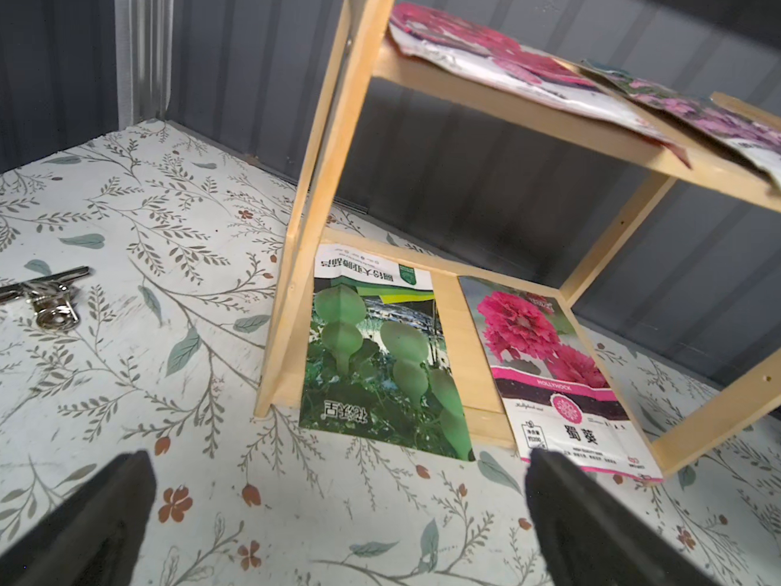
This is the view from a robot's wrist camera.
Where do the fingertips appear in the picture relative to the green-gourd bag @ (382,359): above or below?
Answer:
In the picture, the fingertips are below the green-gourd bag @ (382,359).
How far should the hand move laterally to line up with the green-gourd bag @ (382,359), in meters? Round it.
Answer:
0.03 m to the right, roughly.
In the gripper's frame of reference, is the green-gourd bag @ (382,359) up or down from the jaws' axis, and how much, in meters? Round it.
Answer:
The gripper should go 0.11 m down.
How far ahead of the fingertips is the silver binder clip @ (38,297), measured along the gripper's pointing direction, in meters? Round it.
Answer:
0.16 m or so.
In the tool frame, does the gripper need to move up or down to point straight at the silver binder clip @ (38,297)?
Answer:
You'd move down.
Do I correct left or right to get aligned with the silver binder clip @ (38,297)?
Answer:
Left for the silver binder clip @ (38,297).
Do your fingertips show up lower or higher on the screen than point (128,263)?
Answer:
In the photo, the fingertips appear lower than point (128,263).
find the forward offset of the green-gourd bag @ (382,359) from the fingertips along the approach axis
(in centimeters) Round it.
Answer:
16 cm in the pointing direction.
